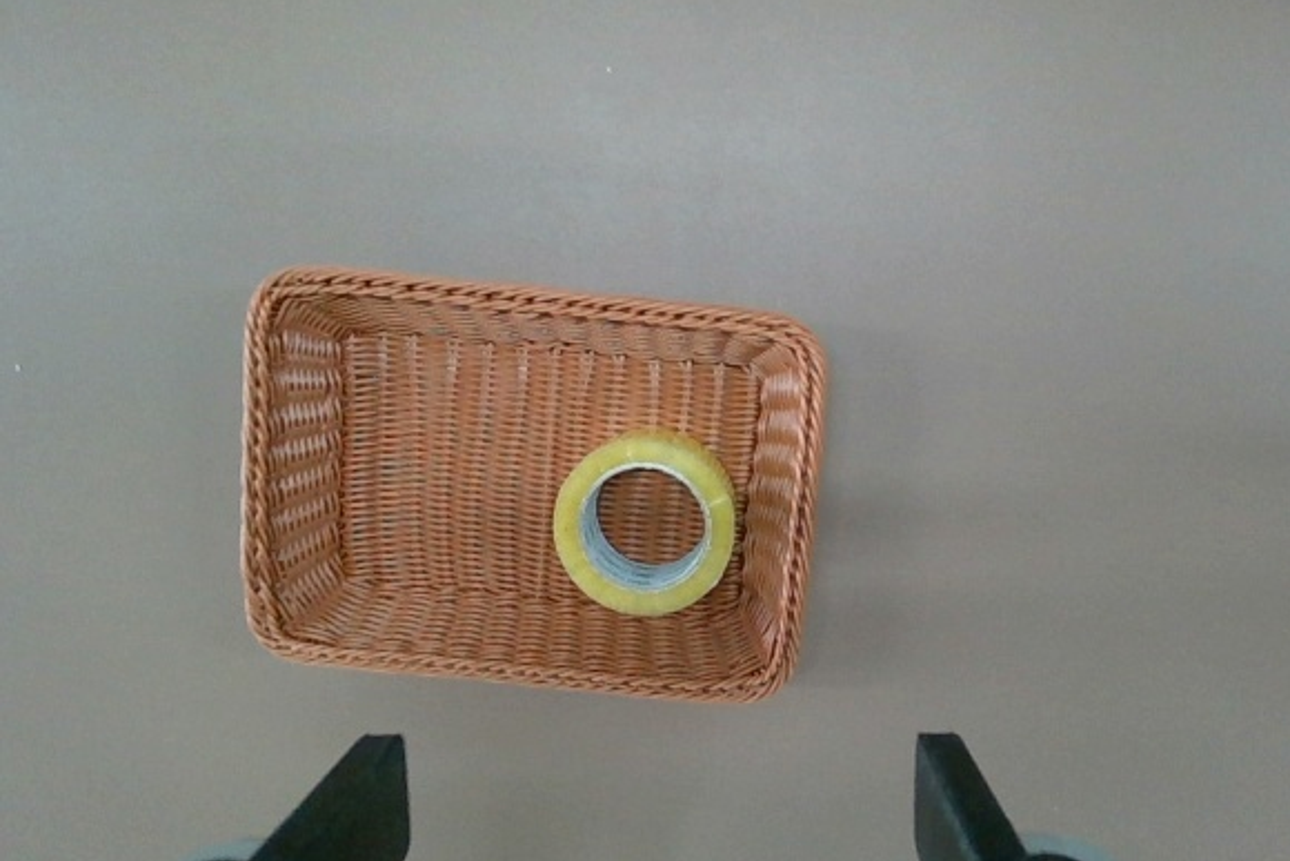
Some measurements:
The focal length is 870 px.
Query: If a claw at its widest opening fit the brown basket located at column 423, row 412 with no room to spare, could it pick up the tape?
Result: yes
Query: If the tape and the brown basket located at column 423, row 412 were moved into a crowded drawer, which would need the larger clear patch, the tape or the brown basket located at column 423, row 412?
Result: the brown basket
